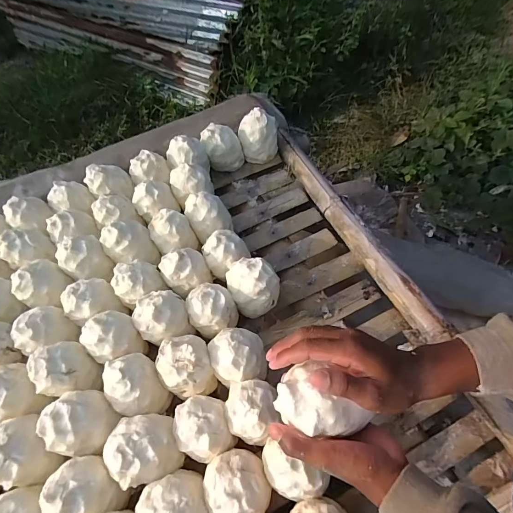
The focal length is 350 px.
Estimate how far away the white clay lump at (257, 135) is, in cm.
77.8
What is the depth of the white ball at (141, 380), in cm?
50.9
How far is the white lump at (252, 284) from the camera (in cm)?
60.0
